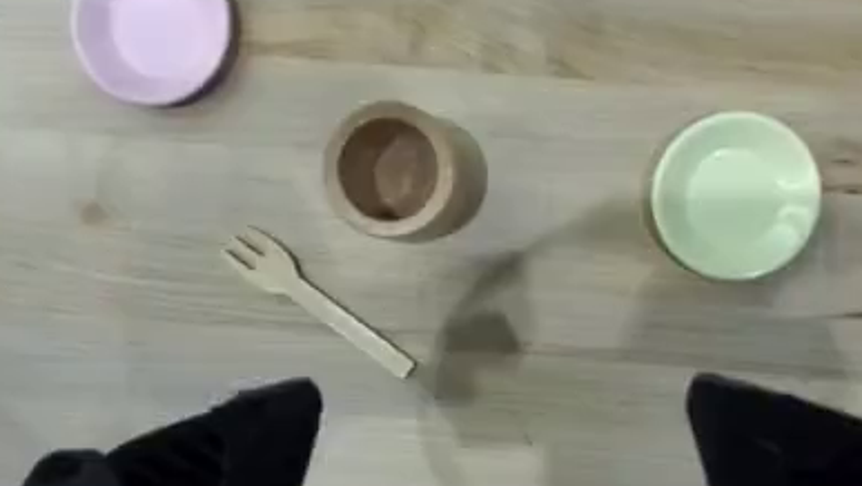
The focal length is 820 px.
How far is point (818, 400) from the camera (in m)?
0.41
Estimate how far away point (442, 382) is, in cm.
41.6
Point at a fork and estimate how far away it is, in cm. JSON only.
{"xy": [315, 308], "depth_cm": 41.4}
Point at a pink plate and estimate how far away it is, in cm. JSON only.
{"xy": [157, 23], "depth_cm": 40.2}
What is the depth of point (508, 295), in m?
0.41
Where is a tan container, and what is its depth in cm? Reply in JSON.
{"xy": [395, 170], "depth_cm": 39.6}
